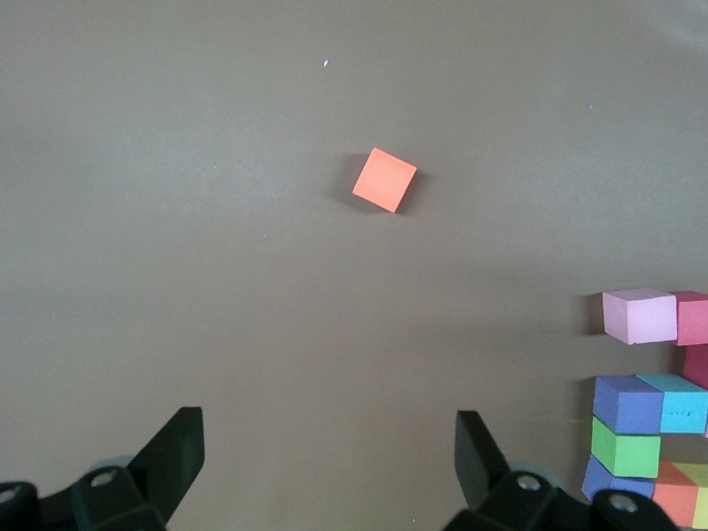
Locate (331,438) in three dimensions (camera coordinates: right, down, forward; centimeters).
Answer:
(-4.0, 25.6, 64.9)

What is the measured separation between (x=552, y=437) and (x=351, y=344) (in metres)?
0.336

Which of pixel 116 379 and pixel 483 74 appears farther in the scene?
pixel 116 379

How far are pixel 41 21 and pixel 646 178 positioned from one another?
84.9 centimetres

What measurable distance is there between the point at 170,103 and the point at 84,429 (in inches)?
20.04

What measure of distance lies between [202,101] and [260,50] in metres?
0.104

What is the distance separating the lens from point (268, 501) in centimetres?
66.7

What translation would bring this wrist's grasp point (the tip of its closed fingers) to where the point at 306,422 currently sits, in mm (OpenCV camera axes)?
(-66, 167, 482)

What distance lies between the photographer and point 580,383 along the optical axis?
0.629 meters

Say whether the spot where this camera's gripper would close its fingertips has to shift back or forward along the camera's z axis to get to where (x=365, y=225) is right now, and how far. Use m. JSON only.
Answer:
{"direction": "forward", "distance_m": 0.439}

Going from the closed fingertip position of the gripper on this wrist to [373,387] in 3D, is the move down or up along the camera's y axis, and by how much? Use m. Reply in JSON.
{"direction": "down", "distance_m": 0.112}

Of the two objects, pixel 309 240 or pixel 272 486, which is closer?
pixel 309 240

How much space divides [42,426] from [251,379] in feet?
1.111

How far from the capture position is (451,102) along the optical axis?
22.71 inches

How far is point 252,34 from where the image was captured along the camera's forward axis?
571 mm

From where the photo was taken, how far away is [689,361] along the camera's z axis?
612 mm

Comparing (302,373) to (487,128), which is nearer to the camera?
(487,128)

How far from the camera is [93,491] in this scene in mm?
102

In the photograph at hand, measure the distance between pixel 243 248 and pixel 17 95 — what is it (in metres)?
0.374

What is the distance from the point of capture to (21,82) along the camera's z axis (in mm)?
586

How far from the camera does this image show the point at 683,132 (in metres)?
0.575

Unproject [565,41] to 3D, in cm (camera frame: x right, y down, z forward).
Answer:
(27.6, -30.3, 56.3)

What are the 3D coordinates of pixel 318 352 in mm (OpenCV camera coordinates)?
(-58, 121, 631)

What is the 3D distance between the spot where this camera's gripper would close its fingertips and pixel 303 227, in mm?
463

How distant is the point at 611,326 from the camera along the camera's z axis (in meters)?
0.596
